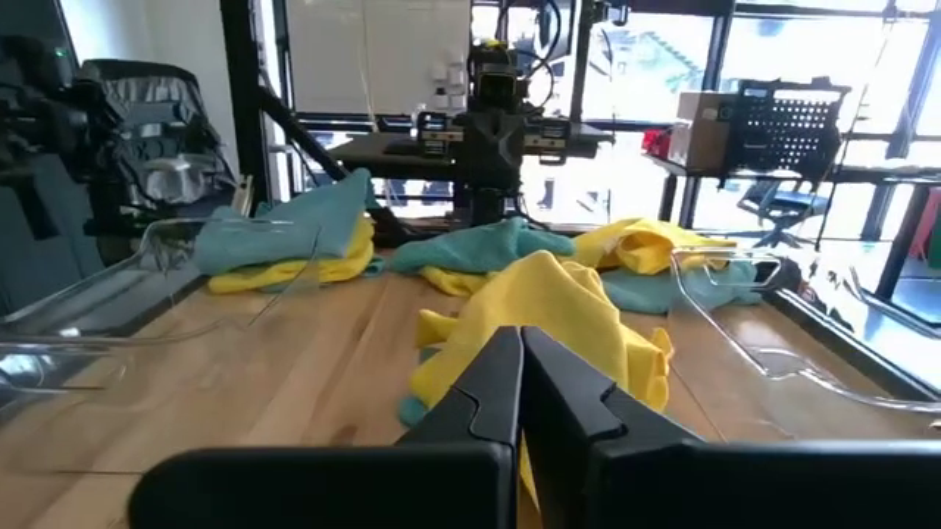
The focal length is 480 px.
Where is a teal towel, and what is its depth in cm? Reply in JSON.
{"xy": [475, 250], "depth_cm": 64.1}
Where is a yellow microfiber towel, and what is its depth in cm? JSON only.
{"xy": [544, 294], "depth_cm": 35.2}
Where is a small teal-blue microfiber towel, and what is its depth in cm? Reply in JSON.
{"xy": [638, 293], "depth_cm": 59.6}
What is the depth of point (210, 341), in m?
0.473
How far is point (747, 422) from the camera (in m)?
0.388
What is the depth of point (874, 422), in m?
0.393
